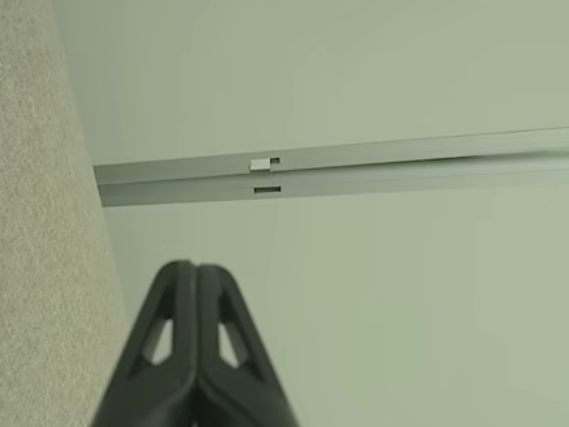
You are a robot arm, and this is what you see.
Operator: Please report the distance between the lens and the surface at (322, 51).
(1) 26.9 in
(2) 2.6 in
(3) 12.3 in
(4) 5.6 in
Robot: (1) 26.9 in
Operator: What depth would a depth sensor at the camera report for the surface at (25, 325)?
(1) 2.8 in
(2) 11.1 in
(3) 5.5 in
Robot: (2) 11.1 in
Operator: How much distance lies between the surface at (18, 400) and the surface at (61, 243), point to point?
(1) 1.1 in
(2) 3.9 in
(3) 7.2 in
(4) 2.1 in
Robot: (2) 3.9 in
